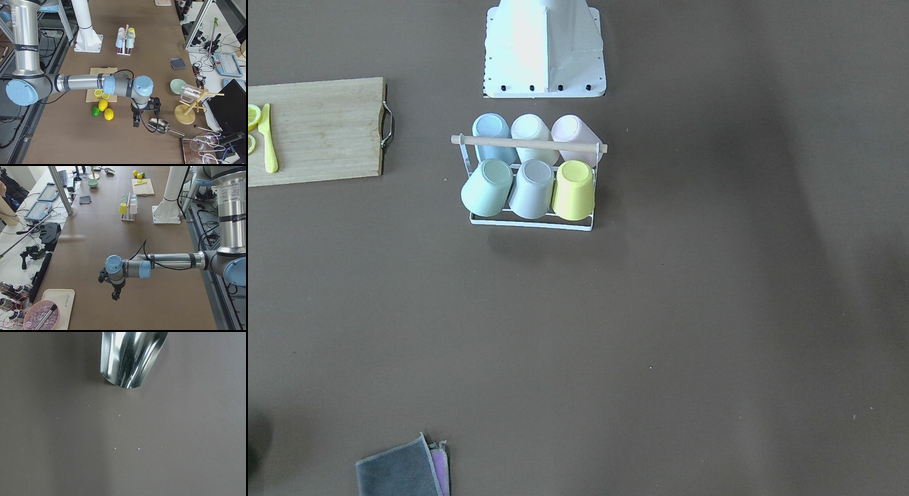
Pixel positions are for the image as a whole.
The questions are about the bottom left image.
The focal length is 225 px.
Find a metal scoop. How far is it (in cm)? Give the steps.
Location: (133, 349)
Opposite edges: (101, 333), (164, 341)
Span in the image = sqrt((164 - 101)^2 + (341 - 333)^2) = 64 px
Actual span ≈ 9.5 cm
Depth = focal length * actual span / span in the image = 225 * 9.5 / 64 = 33.4 cm
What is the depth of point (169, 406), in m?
0.38
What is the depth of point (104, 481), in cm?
37.4
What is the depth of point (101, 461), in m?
0.37
